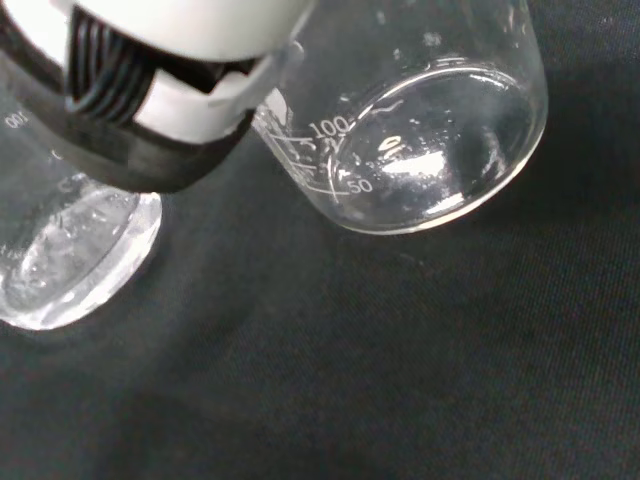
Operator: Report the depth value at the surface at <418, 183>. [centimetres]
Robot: Approx. 14.2 centimetres
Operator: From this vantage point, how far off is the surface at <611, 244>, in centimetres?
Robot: Approx. 12.0 centimetres
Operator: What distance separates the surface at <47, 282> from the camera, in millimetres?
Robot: Approx. 189 millimetres
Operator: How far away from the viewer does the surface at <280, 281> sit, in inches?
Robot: Approx. 6.1 inches
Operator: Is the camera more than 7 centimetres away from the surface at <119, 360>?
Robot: Yes
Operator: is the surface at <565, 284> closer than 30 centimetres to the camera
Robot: Yes
